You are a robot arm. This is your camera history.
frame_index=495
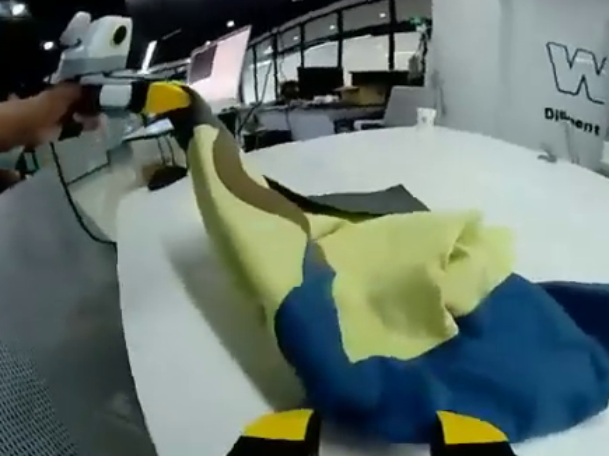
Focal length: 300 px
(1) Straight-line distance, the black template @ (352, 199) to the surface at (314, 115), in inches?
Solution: 87.5
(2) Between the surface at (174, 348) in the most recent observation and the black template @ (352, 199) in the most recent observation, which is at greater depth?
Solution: black template @ (352, 199) in the most recent observation
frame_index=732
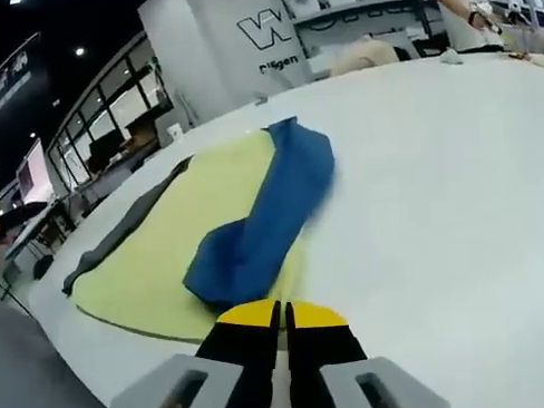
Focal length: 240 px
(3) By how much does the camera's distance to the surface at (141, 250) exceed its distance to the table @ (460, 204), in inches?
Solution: 5.4
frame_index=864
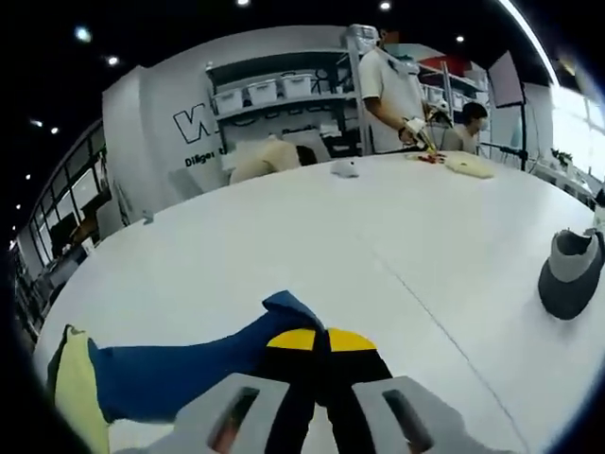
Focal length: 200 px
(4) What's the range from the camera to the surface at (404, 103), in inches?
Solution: 32.8
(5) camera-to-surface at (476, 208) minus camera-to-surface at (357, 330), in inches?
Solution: 6.1
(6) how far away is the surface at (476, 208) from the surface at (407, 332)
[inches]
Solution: 13.7
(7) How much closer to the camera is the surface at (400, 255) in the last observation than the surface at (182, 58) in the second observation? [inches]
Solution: 79.1
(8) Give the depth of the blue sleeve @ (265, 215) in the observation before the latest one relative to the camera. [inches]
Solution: 7.6
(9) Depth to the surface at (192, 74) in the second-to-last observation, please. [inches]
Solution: 92.9
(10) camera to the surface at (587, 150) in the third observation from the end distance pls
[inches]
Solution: 61.0
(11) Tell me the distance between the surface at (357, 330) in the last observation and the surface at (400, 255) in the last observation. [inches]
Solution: 5.0
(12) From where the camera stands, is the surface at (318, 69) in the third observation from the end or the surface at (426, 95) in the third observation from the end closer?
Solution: surface at (426, 95) in the third observation from the end
